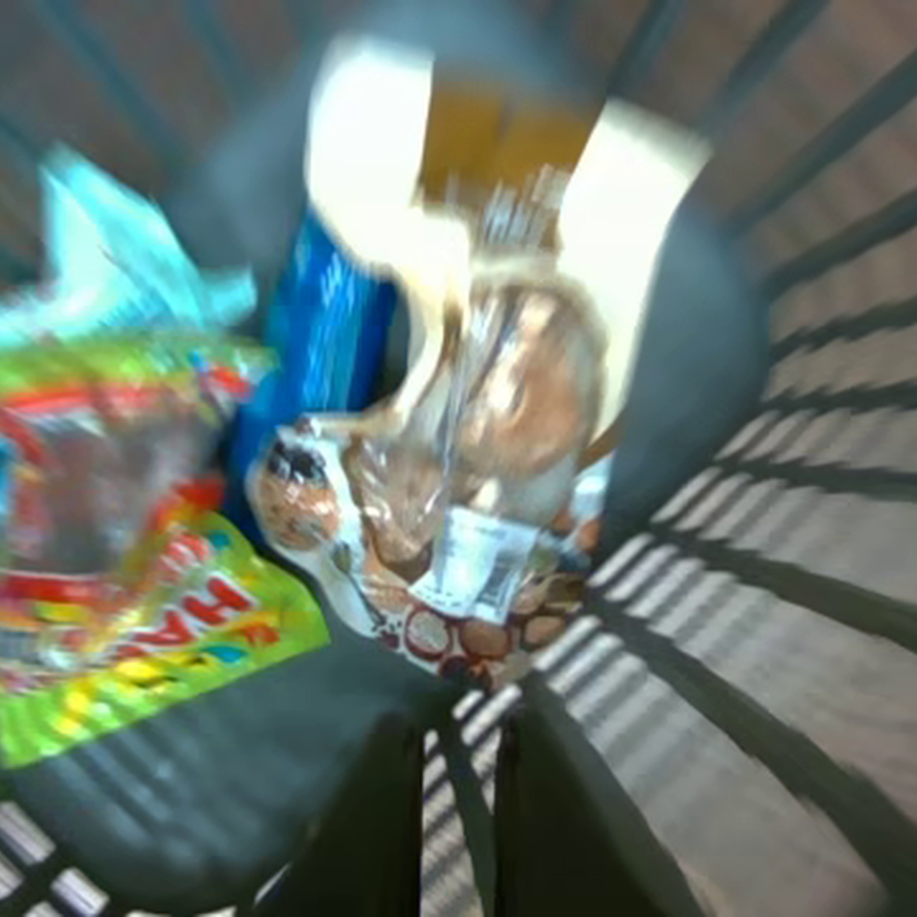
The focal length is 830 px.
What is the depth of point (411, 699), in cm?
33.8
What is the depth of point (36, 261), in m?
0.306
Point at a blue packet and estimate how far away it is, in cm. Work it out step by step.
Pixel: (319, 317)
Edge pixels: (272, 370), (367, 401)
Apparent size = sqrt((367 - 272)**2 + (401 - 370)**2) = 100 px
Physical size ~ 3.7 cm
Depth = focal length * physical size / apparent size = 830 * 3.7 / 100 = 30.7 cm
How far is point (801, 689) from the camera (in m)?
0.377
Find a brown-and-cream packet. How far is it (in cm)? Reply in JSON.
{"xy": [482, 434], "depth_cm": 30.1}
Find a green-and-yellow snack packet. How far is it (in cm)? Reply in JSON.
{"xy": [115, 587], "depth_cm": 29.2}
